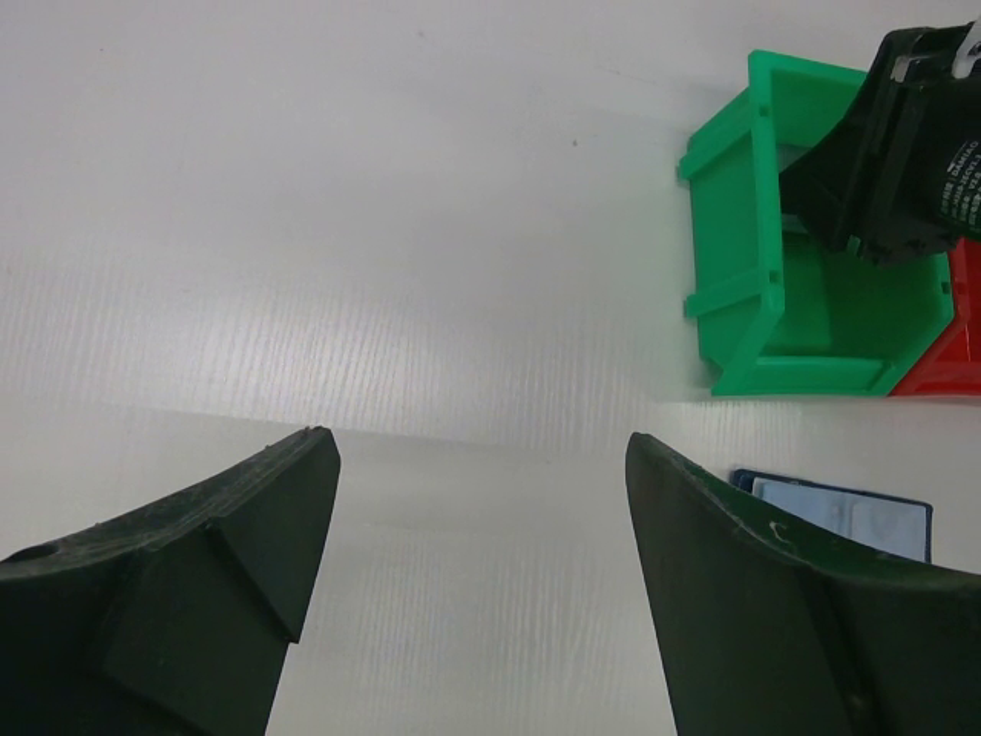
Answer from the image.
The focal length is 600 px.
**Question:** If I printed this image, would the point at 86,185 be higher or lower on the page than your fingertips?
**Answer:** Higher

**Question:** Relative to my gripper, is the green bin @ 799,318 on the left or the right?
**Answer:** Right

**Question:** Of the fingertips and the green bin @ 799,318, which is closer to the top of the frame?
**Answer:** The green bin @ 799,318

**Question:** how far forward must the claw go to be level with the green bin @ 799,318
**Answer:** 19.5cm

